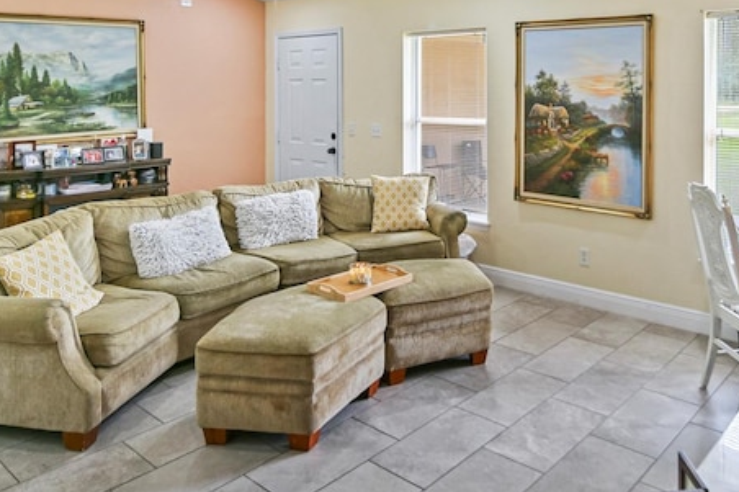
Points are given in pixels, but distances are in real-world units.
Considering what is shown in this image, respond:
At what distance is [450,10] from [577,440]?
3691 mm

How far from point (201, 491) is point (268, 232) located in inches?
85.9

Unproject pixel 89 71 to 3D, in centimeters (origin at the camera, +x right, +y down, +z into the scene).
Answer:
(-235, -147, 606)

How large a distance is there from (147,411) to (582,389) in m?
2.19

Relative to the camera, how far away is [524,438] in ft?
10.5

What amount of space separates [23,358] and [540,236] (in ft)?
11.7

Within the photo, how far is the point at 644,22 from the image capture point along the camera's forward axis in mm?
4472

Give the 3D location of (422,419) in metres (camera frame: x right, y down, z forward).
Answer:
(0.26, 0.82, 3.41)

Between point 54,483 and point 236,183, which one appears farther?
point 236,183

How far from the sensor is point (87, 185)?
5.90m

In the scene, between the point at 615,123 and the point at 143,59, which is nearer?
the point at 615,123

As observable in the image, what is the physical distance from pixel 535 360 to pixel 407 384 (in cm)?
82

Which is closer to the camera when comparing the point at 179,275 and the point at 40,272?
the point at 40,272

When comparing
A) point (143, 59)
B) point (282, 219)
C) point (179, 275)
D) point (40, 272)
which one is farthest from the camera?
point (143, 59)

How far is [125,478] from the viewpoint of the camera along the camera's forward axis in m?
2.97

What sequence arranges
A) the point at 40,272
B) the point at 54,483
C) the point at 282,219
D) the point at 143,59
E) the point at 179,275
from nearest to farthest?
1. the point at 54,483
2. the point at 40,272
3. the point at 179,275
4. the point at 282,219
5. the point at 143,59

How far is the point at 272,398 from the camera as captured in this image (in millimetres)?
3109

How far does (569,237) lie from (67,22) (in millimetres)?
4357

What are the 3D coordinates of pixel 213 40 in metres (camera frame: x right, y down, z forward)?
(-1.49, -1.97, 6.83)

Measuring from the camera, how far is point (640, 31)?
14.8 ft

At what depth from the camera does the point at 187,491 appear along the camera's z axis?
9.36 ft

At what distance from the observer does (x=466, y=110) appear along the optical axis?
5.78 m

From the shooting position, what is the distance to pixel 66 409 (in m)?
3.16
